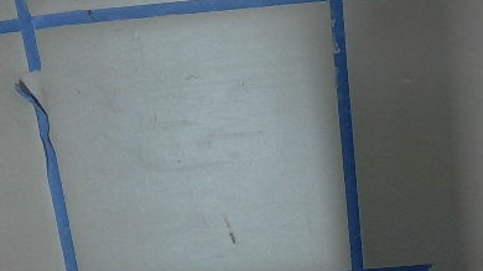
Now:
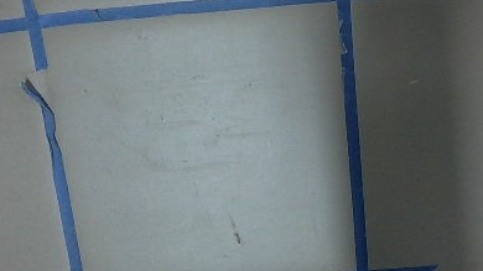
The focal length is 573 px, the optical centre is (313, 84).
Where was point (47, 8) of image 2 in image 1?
[40, 9]
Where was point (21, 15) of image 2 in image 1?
[14, 16]
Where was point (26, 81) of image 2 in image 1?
[19, 82]
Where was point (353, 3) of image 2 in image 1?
[345, 2]
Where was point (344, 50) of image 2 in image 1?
[337, 49]
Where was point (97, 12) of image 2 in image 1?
[89, 13]
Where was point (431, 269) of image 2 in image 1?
[427, 267]
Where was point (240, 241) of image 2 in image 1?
[235, 241]
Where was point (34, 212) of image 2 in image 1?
[28, 213]
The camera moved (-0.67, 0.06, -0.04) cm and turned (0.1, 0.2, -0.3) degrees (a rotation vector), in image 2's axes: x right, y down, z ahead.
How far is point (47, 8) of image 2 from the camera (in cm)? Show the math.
Match in image 1: (40, 9)
Lens distortion: small
Without the rotation = (40, 9) rotated by (-0.1, -0.2, 0.3) degrees = (38, 8)
Disparity in x = 38 - 47 = -9 px, too small to triangulate
Estimated depth ≈ 43.6 cm
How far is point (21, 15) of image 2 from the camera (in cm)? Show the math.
Match in image 1: (14, 16)
Lens distortion: small
Without the rotation = (14, 16) rotated by (-0.1, -0.2, 0.3) degrees = (12, 15)
Disparity in x = 12 - 21 = -9 px, too small to triangulate
Estimated depth ≈ 43.6 cm
